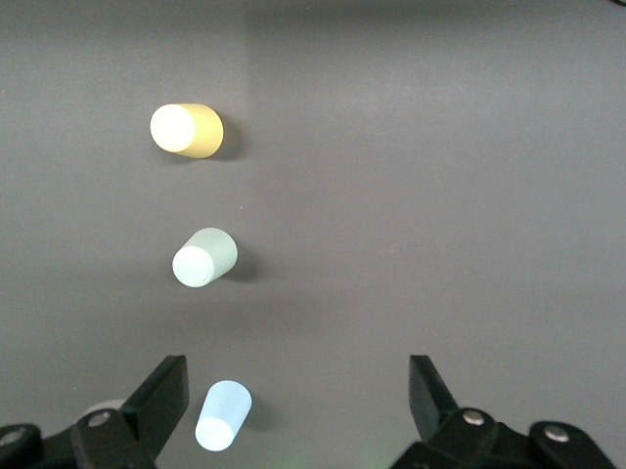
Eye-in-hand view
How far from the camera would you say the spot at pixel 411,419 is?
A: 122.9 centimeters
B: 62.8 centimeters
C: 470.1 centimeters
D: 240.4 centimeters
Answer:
B: 62.8 centimeters
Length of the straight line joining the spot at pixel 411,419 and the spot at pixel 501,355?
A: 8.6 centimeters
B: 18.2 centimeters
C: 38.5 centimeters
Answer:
B: 18.2 centimeters
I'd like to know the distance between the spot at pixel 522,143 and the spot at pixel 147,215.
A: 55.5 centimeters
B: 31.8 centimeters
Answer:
A: 55.5 centimeters
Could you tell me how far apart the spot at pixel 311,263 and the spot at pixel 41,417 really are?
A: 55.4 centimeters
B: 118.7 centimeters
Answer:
A: 55.4 centimeters
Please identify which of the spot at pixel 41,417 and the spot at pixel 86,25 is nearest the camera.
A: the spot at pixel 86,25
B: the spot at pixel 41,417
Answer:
A: the spot at pixel 86,25
